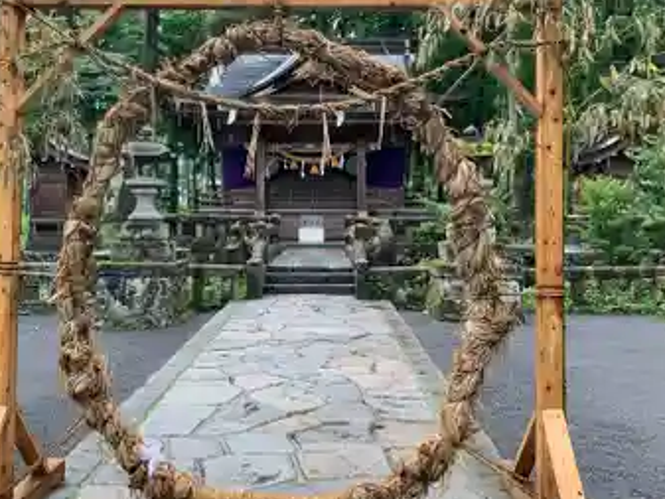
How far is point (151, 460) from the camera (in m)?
3.804
